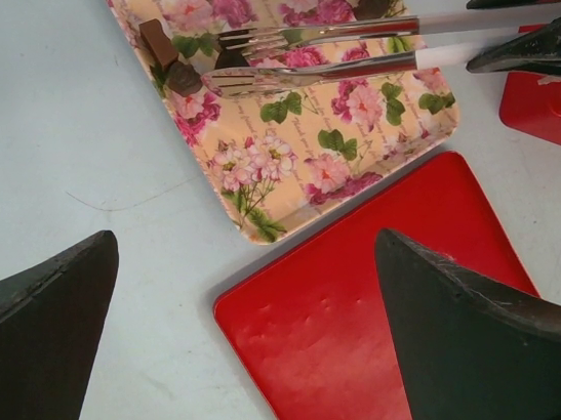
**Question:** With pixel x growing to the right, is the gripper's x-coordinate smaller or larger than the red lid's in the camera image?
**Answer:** Smaller

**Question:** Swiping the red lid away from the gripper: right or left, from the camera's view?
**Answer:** Right

